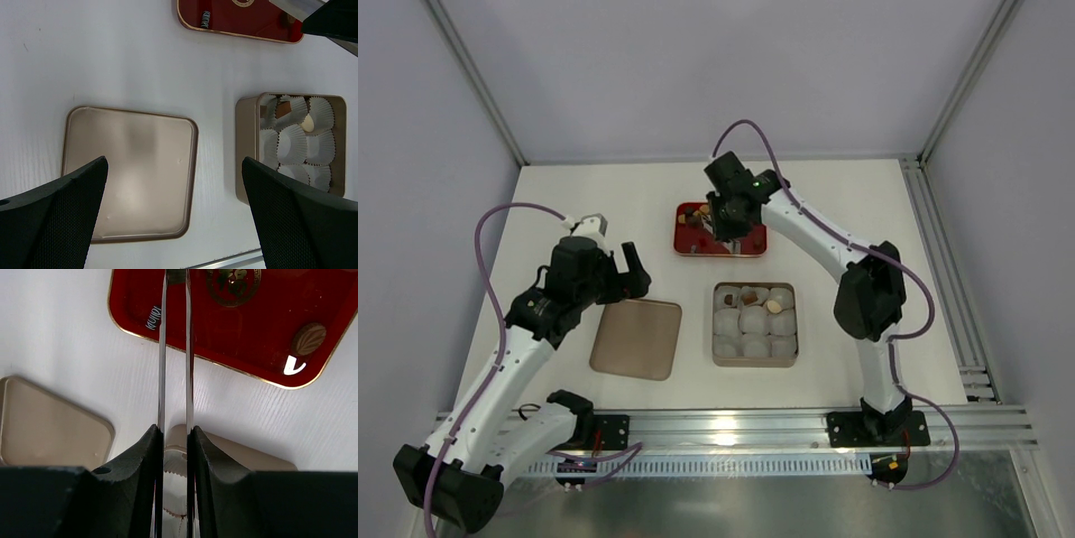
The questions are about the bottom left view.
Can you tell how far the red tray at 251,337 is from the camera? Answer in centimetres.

Roughly 23.9 centimetres.

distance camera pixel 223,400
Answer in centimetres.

27.3 centimetres.

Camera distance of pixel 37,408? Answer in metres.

0.329 metres, roughly.

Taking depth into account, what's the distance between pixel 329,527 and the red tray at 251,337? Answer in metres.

Around 0.236 metres, point to point.

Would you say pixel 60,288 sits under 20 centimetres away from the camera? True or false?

false

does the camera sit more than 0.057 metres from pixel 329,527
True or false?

false

